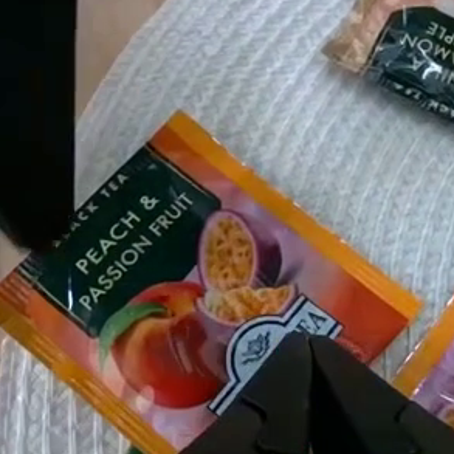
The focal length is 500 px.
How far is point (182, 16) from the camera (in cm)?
12.2
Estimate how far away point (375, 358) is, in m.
0.103
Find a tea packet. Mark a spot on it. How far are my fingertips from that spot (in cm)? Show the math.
Where the fingertips would meet: pixel (317, 363), depth ≈ 11.0 cm
Tea packet: pixel (192, 270), depth ≈ 10.5 cm
Ahead = object depth - fingertip depth = 10.5 - 11.0 = -0.5 cm
Right of the fingertips ≈ -2.6 cm
Down from the fingertips ≈ -2.0 cm
Distance = sqrt(ahead^2 + right^2 + down^2) = sqrt((-0.5)^2 + (-2.6)^2 + (-2.0)^2) = 3.3 cm
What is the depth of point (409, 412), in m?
0.071
